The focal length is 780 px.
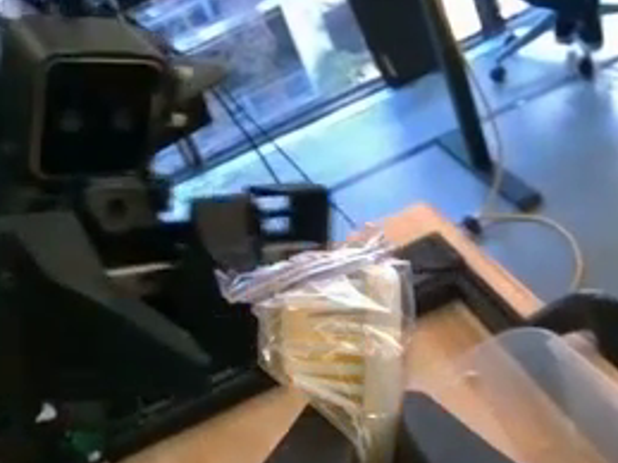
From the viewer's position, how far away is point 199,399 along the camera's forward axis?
0.613 m

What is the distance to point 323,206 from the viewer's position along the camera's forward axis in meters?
0.313

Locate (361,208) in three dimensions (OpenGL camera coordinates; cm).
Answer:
(19.7, 8.0, -289.2)

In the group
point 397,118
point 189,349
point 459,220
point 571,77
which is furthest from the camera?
point 397,118

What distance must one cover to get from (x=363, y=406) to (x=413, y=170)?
9.676 feet

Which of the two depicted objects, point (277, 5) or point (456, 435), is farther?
point (277, 5)

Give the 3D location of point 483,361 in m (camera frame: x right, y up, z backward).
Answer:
(0.110, -0.082, -0.484)

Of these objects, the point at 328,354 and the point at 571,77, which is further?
the point at 571,77

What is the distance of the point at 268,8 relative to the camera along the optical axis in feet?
12.174

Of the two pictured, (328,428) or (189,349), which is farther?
(189,349)

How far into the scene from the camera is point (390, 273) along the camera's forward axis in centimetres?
10.5

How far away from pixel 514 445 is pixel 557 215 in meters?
2.025

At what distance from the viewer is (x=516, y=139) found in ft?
9.726

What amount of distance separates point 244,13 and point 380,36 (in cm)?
65.6

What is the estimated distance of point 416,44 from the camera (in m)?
3.513

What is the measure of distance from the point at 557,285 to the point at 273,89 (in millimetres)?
2143

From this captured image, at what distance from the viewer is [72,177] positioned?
0.892ft

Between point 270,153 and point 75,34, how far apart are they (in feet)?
11.481

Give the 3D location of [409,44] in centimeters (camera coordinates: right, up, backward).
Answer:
(45.1, 83.2, -353.1)

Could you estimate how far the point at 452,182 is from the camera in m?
2.802

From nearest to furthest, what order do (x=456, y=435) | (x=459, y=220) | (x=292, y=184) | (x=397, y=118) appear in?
(x=456, y=435) < (x=292, y=184) < (x=459, y=220) < (x=397, y=118)

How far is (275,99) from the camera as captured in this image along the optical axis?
3870 millimetres

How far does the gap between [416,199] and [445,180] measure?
0.139 m
